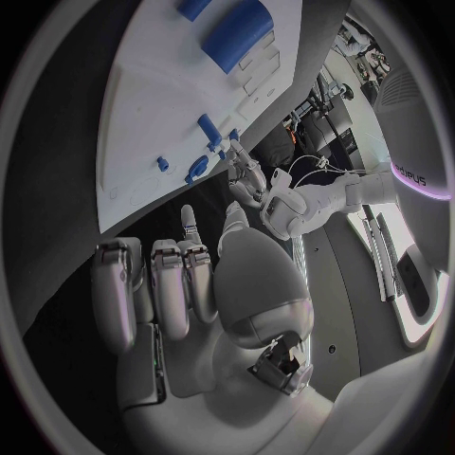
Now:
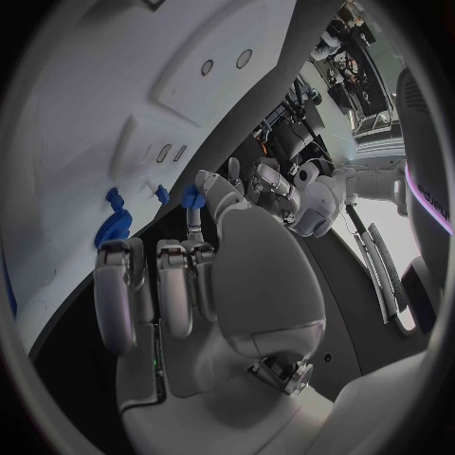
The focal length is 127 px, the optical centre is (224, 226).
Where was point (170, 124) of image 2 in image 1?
[238, 119]
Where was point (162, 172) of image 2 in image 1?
[226, 142]
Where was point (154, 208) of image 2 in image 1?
[212, 164]
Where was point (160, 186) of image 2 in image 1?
[222, 149]
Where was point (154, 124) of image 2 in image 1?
[234, 119]
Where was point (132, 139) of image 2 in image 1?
[227, 123]
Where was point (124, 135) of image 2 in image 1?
[225, 121]
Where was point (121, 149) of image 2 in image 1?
[223, 126]
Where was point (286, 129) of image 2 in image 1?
[312, 123]
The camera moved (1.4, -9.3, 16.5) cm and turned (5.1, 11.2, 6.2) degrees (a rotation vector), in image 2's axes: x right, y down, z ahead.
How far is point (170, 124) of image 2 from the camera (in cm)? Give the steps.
In image 1: (238, 119)
Lens distortion: too large to triangulate
Depth ≈ 10.3 cm
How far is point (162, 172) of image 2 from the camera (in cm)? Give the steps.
In image 1: (226, 142)
Lens distortion: too large to triangulate
Depth ≈ 17.3 cm
